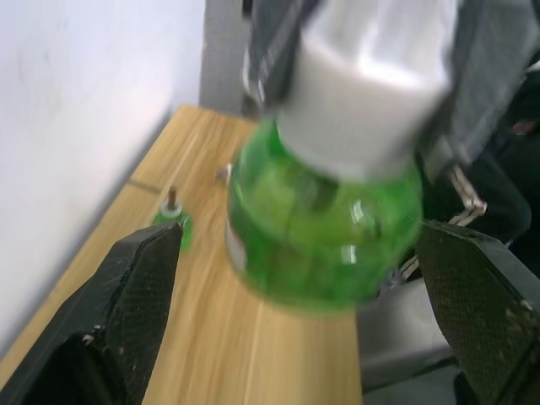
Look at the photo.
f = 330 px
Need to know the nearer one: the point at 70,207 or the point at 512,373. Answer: The point at 512,373
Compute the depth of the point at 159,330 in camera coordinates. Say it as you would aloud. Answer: Seventy-nine millimetres
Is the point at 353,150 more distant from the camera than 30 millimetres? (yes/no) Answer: Yes
